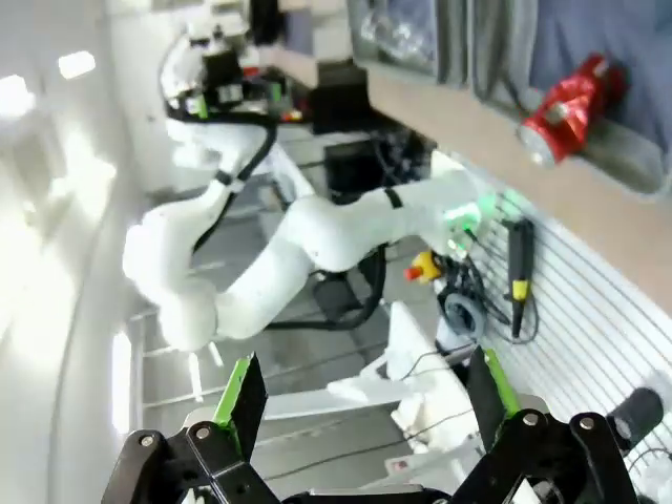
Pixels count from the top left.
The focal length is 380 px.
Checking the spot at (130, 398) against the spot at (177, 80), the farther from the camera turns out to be the spot at (130, 398).
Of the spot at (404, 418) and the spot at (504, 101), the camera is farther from the spot at (404, 418).
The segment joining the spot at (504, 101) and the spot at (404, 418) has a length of one hundred nine centimetres.
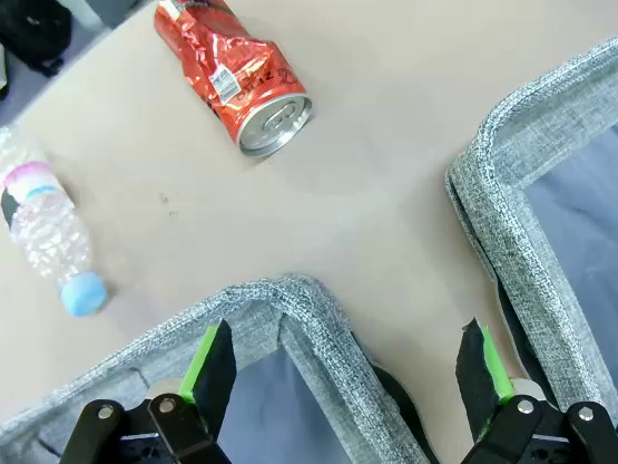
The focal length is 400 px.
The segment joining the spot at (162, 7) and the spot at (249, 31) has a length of seven centimetres.
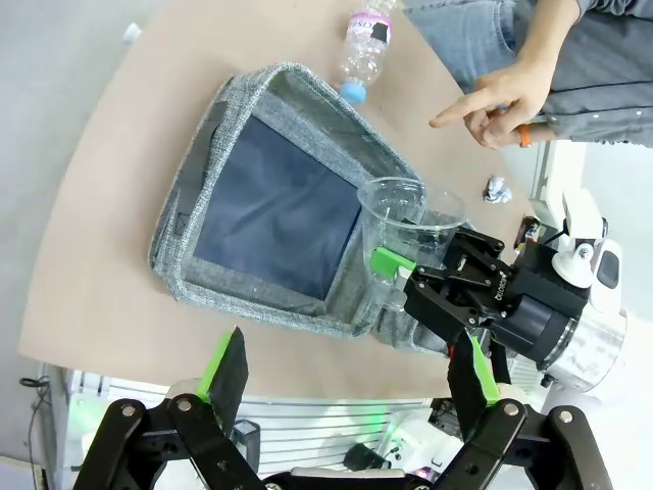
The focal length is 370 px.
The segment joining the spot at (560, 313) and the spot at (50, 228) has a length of forty-three centimetres.
